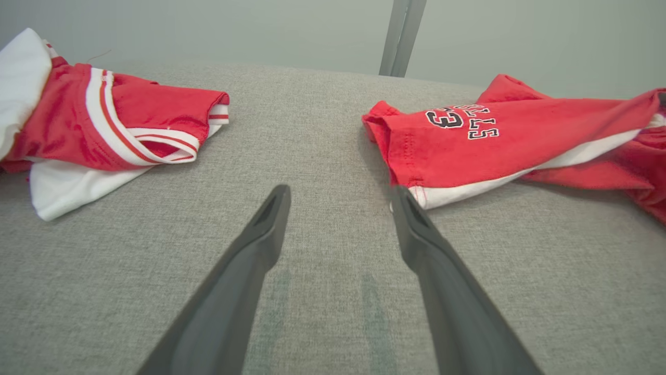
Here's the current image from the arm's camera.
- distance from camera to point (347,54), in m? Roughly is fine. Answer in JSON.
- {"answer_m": 0.62}
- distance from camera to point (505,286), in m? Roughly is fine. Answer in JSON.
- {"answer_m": 0.15}
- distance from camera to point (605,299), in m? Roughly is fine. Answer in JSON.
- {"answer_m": 0.15}
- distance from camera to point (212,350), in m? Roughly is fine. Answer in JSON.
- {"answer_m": 0.06}
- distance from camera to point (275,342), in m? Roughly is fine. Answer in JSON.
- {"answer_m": 0.12}
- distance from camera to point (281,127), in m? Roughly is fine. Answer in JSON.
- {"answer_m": 0.23}
